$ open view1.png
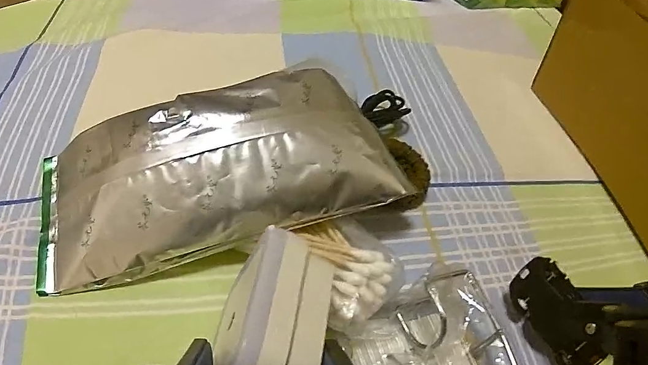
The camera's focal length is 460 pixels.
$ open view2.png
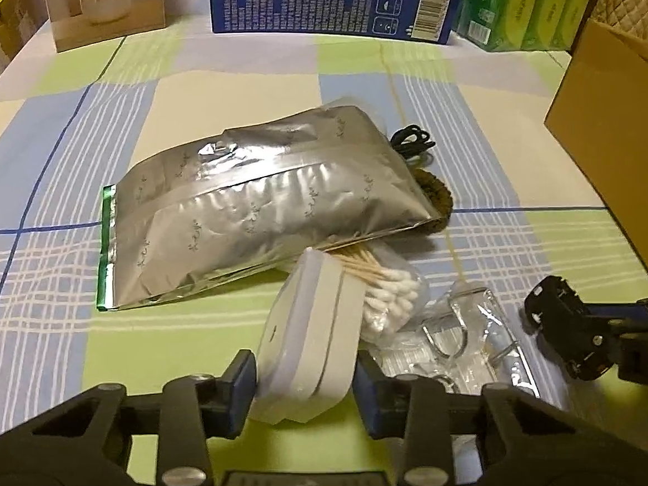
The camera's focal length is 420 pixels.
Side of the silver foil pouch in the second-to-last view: left.
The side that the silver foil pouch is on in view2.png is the left.
